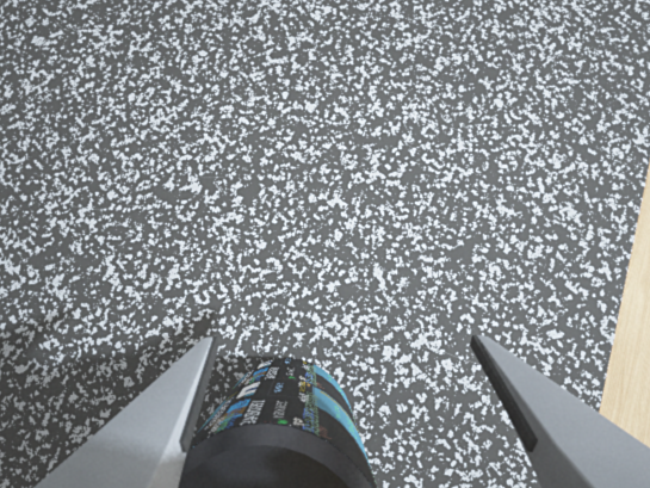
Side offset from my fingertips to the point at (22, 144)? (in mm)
204 mm left.

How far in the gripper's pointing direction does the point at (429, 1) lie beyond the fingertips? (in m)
Around 0.219 m.

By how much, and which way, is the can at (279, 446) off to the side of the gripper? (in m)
0.019 m left.

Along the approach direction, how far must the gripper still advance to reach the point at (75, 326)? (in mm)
Around 80 mm.

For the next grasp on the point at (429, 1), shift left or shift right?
Right.

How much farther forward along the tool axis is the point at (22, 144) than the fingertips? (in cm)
Around 15.4 cm.

